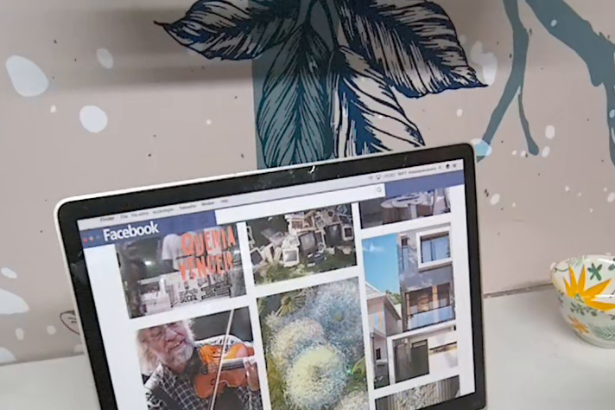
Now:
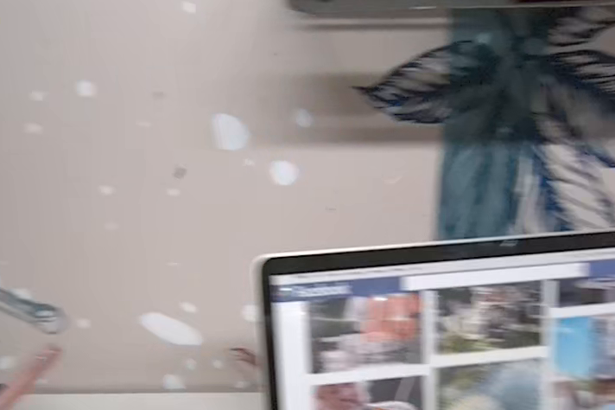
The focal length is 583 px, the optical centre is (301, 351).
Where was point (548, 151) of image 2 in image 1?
[356, 84]
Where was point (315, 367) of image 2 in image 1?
[137, 311]
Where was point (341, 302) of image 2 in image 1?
[155, 241]
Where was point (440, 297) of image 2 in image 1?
[252, 227]
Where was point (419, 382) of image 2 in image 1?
[244, 314]
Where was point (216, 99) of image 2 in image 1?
[3, 41]
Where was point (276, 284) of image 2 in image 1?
[83, 229]
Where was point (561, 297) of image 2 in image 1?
[366, 218]
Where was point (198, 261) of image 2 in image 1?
[11, 221]
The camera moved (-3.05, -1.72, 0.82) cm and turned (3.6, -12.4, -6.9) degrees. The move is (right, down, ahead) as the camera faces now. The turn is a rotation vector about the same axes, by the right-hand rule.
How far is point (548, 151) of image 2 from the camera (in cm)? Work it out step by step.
Same point in image 1: (356, 84)
Lens distortion: small, but non-square pixels can throw off triangulation
Depth ≈ 55.8 cm
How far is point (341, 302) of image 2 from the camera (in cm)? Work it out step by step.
Same point in image 1: (155, 241)
Lens distortion: small, but non-square pixels can throw off triangulation
Depth ≈ 37.4 cm
